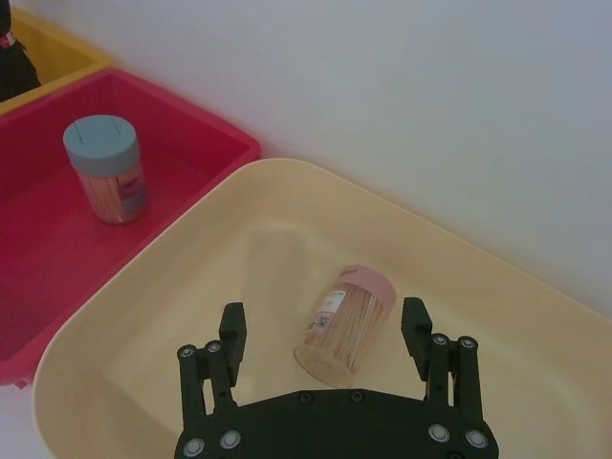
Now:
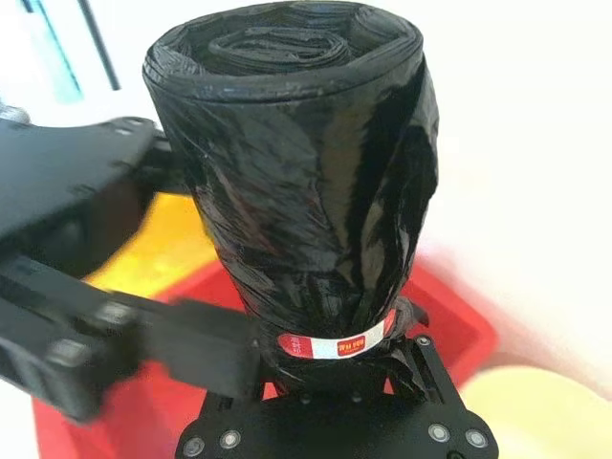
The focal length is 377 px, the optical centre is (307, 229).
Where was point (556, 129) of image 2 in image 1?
out of view
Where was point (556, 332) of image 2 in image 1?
[303, 136]
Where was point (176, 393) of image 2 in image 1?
out of view
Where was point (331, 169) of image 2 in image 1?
out of view
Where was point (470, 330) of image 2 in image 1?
[248, 144]
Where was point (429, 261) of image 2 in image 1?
[219, 106]
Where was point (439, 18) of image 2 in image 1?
out of view
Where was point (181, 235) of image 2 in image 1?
out of view
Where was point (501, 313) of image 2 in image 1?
[272, 134]
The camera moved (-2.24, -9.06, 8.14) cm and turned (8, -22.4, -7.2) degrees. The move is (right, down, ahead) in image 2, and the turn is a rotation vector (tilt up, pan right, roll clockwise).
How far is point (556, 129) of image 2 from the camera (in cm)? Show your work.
Match in image 1: out of view, so can't triangulate
Estimated depth ≈ 17.6 cm
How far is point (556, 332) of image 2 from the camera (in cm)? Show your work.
Match in image 1: (303, 136)
Lens distortion: small
Without the rotation = (303, 136) rotated by (-8, 22.4, 7.2) degrees = (465, 196)
Parallax in y = 196 − 332 = -136 px
Pixels from centre = 196 − 229 = -33 px
Depth = (focal length × move down − pixels from centre × move ahead) ÷ parallax = (377 × (-9.06) − (-33) × 8.14) ÷ (-136) = (-3415.62 − (-268.62)) ÷ (-136) = -3147 ÷ (-136) = 23.1 cm
